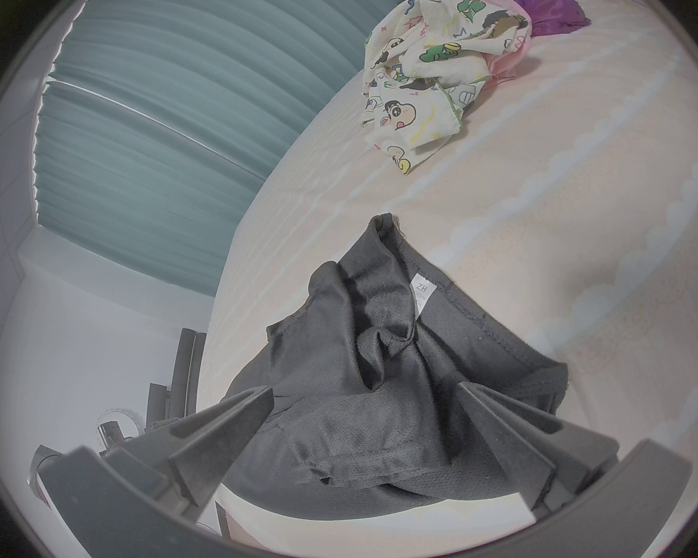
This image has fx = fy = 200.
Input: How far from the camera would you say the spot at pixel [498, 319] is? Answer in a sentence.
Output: The spot at pixel [498, 319] lies at roughly 9.0 centimetres from the camera.
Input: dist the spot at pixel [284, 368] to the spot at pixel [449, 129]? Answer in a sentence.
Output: In the real scene, the spot at pixel [284, 368] and the spot at pixel [449, 129] are separated by 27.7 centimetres, point to point.
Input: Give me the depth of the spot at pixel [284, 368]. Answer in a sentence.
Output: Measured from the camera, the spot at pixel [284, 368] is 19.7 centimetres away.
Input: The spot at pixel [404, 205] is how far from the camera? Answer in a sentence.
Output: The spot at pixel [404, 205] is at a depth of 17.2 centimetres.
